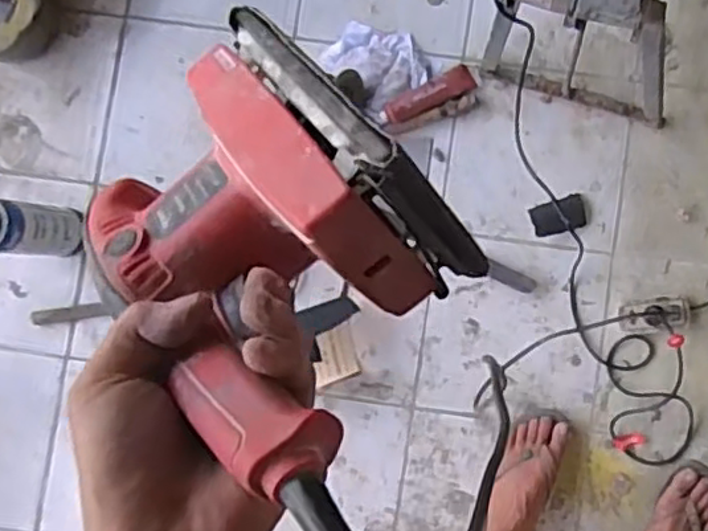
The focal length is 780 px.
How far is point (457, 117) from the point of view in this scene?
138.8 centimetres

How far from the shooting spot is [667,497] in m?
1.206

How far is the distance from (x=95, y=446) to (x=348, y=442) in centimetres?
111.1

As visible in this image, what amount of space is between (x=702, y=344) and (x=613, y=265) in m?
0.209

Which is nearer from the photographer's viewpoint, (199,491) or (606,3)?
(199,491)

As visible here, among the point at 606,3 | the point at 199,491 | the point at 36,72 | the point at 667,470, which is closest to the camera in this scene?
the point at 199,491

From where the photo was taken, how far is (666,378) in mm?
1266

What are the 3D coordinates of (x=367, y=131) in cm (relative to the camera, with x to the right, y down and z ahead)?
(0.8, -5.8, 34.3)

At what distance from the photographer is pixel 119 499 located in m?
0.343

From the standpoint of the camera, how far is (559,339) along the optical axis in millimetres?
1334

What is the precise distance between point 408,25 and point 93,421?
1217mm

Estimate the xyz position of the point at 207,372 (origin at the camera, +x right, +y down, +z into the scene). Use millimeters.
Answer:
(-58, 46, 361)

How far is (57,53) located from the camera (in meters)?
1.592

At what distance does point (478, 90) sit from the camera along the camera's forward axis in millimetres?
1378

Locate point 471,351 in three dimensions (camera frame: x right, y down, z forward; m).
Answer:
(0.216, 0.153, 1.377)

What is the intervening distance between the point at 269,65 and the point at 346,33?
3.531 ft

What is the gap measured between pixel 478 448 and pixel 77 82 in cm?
99.4

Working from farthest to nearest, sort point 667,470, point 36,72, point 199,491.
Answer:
point 36,72 → point 667,470 → point 199,491

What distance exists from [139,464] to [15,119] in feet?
4.644

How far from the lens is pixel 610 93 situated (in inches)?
52.49

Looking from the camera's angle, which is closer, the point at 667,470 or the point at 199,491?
the point at 199,491

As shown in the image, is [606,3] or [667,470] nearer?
[606,3]

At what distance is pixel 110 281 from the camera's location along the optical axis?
1.324 ft
